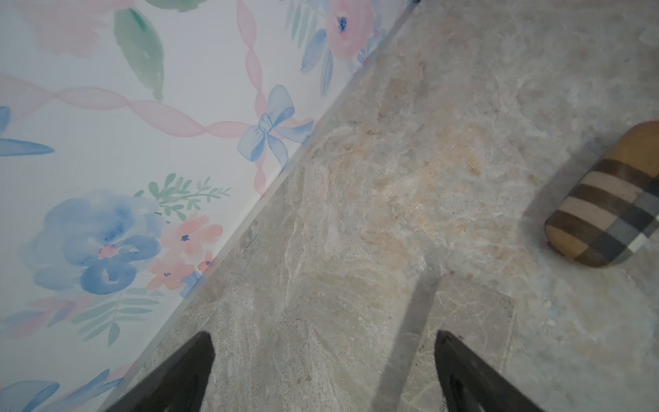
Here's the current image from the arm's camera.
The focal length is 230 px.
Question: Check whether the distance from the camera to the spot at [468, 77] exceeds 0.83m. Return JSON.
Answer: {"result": false}

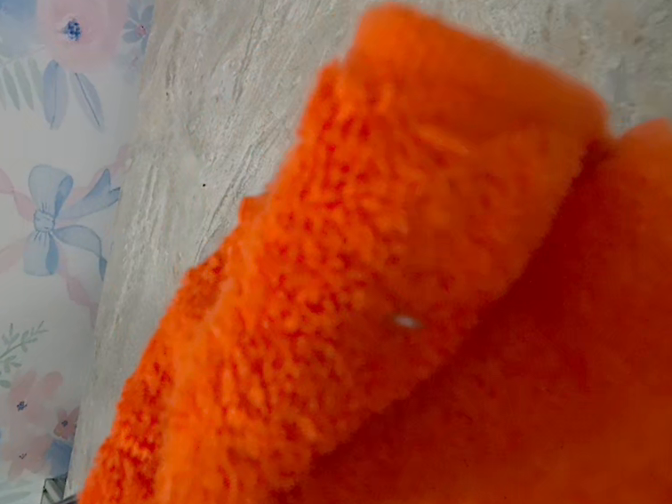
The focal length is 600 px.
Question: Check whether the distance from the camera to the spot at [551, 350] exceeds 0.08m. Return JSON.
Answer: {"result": false}

